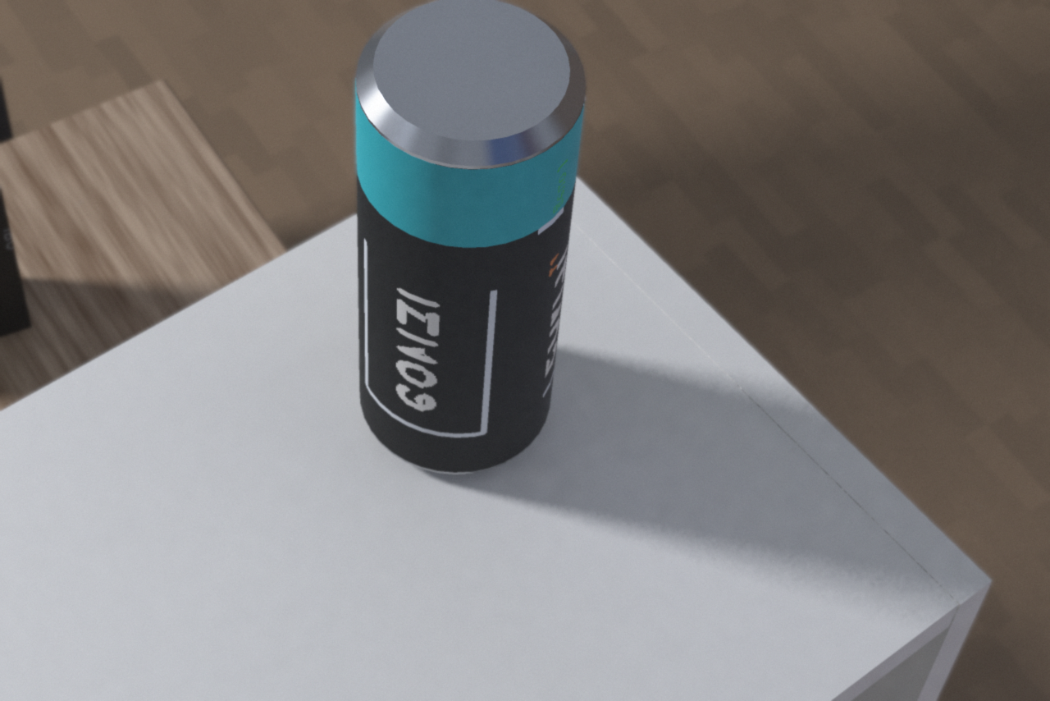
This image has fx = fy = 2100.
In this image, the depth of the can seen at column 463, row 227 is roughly 485 millimeters.
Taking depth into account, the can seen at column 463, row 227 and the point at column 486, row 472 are 109 millimeters apart.
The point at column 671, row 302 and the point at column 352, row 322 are 93 millimeters apart.
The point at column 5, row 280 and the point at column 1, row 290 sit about 7 millimeters from each other.
